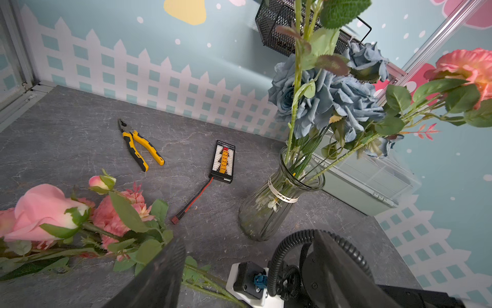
the pink flowers at (x=51, y=210) distance from viewpoint ... 228 millimeters
the pink flowers at (x=51, y=210) lateral side ... left
